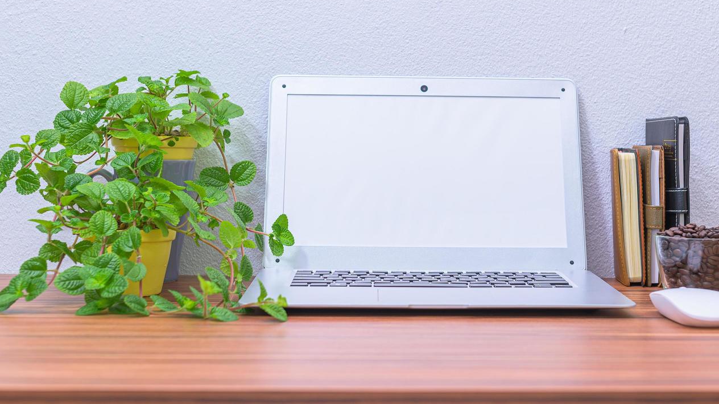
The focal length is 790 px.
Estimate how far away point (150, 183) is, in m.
0.74
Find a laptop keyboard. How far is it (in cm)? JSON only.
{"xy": [431, 278], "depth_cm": 78.4}
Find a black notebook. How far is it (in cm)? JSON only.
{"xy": [673, 163], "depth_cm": 82.4}
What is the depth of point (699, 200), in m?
0.90
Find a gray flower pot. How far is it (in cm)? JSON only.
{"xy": [178, 179], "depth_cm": 80.1}
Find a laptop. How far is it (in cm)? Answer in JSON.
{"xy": [428, 196], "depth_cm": 85.0}
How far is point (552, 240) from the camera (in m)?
0.84
